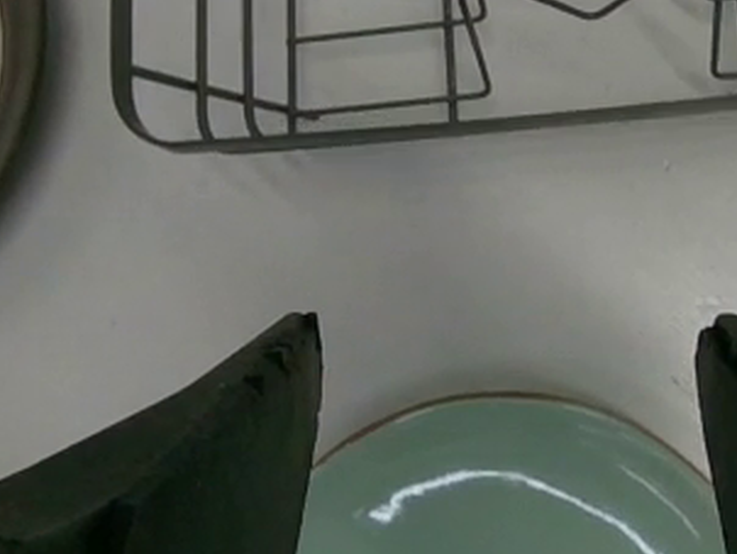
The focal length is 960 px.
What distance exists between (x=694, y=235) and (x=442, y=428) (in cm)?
11.5

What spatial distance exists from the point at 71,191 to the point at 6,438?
0.326 ft

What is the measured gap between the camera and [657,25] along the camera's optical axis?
0.35 m

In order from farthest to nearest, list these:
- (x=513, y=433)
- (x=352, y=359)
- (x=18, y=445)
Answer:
(x=18, y=445), (x=352, y=359), (x=513, y=433)

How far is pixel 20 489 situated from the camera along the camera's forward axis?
9.1cm

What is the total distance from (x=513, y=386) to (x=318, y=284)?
3.33 inches

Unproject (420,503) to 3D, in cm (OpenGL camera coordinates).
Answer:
(2.0, -8.1, -35.3)

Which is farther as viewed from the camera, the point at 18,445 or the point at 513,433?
the point at 18,445

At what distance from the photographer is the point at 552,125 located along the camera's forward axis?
338 mm

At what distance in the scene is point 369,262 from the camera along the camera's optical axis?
0.37 meters

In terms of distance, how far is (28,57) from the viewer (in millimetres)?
393

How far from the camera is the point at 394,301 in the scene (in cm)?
36.8

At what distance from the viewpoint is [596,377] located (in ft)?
1.14

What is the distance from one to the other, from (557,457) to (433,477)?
4.5 centimetres

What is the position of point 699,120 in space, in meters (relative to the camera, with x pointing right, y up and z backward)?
(0.123, 0.058, -0.343)

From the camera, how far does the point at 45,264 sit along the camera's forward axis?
1.342ft

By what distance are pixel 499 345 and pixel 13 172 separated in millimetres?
214

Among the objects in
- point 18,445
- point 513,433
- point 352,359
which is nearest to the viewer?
point 513,433

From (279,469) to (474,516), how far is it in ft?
0.78

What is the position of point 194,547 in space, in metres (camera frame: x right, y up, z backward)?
(-0.016, -0.025, -0.097)

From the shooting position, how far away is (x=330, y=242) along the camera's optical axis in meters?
0.38

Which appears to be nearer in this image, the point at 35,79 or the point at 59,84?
the point at 35,79

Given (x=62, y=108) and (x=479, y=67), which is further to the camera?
(x=62, y=108)
